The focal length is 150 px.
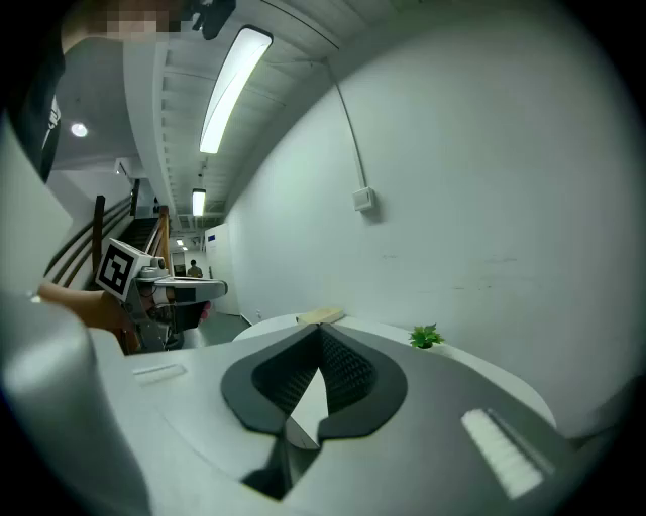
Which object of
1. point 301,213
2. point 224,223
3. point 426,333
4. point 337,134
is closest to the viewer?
point 426,333

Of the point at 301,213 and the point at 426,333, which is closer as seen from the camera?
the point at 426,333

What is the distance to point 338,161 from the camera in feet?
2.47

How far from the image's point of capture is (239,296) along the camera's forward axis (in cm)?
255.9

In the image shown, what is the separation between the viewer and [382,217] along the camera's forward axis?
0.63m

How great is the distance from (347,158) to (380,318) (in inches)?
32.24

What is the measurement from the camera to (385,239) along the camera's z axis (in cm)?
63.0

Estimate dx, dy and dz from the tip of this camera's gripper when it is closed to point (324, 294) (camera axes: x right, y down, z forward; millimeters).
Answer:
(11, 206, 825)

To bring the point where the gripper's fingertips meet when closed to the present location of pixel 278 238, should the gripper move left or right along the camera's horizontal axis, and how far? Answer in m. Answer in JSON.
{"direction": "left", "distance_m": 0.389}

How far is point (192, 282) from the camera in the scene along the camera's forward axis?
16.7 cm

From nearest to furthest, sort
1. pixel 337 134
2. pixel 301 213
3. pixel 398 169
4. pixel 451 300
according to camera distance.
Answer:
pixel 451 300
pixel 398 169
pixel 337 134
pixel 301 213

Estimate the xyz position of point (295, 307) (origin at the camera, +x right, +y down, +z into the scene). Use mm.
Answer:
(-235, 450, 1202)

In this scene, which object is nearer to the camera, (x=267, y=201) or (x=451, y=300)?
(x=451, y=300)

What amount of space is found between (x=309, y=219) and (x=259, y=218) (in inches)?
32.96

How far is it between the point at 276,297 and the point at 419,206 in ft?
4.56

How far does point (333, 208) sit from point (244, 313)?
2572 millimetres

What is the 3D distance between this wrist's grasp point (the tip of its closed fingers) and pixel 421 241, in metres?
0.57

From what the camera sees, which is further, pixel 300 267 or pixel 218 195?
pixel 218 195

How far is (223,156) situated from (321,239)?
6.284ft

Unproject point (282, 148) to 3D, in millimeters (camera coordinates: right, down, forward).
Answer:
(-361, -908, 1144)

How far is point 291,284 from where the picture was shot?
3.944ft

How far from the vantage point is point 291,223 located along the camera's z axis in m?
1.12

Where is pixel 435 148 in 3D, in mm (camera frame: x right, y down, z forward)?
(420, -395, 429)

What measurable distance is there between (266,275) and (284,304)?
38.8 centimetres

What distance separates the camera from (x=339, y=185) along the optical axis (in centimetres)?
76.8

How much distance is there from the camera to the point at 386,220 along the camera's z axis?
616 millimetres

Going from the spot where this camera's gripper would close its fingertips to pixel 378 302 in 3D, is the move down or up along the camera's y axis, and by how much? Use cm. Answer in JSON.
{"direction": "down", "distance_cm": 18.0}
